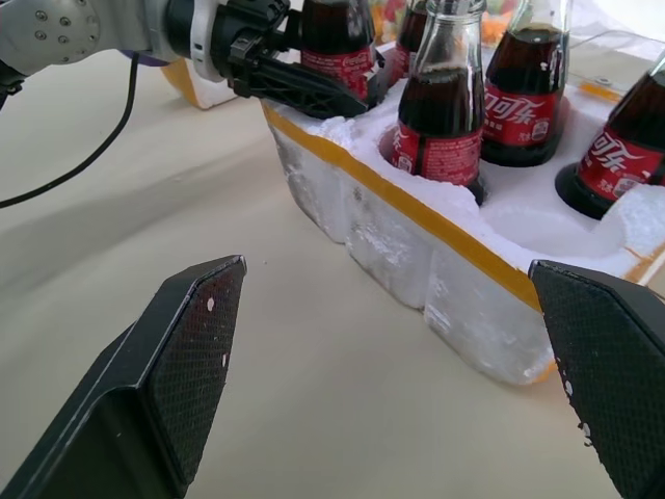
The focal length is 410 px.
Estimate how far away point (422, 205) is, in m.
0.196
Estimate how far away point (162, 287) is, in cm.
7.8
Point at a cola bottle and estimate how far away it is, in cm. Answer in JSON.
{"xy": [527, 72], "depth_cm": 22.8}
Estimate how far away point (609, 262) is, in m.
0.170
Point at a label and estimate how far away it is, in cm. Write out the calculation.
Location: (517, 120)
Edge pixels: (513, 146), (522, 96)
Apparent size = √((522 - 513)² + (146 - 96)²) = 51 px
Physical size ≈ 3.0 cm
Depth = focal length × physical size / apparent size = 410 × 3.0 / 51 = 24.1 cm
